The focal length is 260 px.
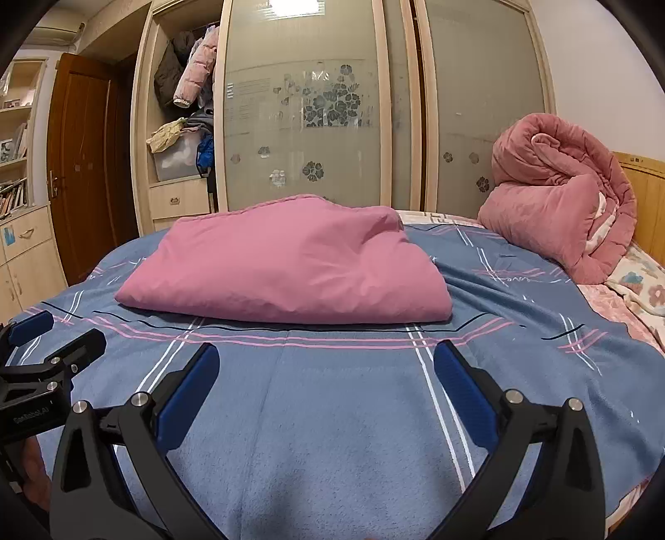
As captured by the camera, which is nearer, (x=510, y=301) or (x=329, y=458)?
(x=329, y=458)

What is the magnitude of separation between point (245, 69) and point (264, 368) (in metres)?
1.28

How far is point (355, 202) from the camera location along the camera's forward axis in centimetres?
113.3

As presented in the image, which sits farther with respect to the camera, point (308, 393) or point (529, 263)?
point (529, 263)

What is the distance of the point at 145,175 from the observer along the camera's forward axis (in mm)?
1141

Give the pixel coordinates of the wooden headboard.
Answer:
[648,200]

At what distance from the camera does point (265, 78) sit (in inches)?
35.89

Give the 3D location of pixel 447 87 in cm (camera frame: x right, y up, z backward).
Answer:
(55.8, 86.5, -87.6)

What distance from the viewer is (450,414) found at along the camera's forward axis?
19.3 cm

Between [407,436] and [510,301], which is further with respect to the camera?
[510,301]

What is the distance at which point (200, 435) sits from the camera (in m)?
0.17

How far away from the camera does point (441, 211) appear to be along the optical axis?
3.694 feet

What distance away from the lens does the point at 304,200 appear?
509 millimetres

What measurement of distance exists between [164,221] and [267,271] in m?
1.31

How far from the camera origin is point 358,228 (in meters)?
0.45

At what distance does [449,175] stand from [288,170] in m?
0.75

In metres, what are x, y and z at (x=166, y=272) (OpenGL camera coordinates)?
(-0.260, -0.002, -0.354)

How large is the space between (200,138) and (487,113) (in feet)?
4.82
